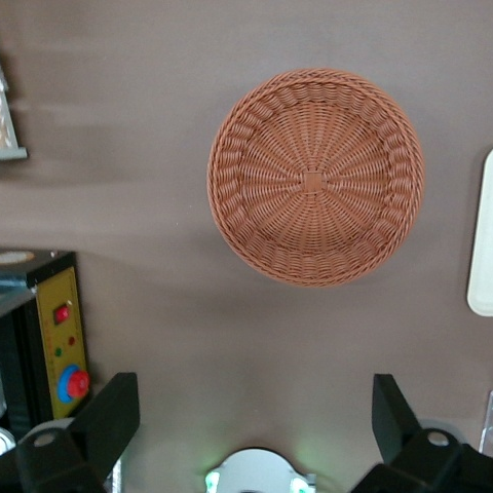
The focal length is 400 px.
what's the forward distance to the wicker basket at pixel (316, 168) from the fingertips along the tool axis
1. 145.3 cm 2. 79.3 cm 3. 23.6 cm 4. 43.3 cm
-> 4. 43.3 cm
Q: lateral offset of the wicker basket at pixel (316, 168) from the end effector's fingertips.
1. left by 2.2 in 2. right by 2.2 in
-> 2. right by 2.2 in
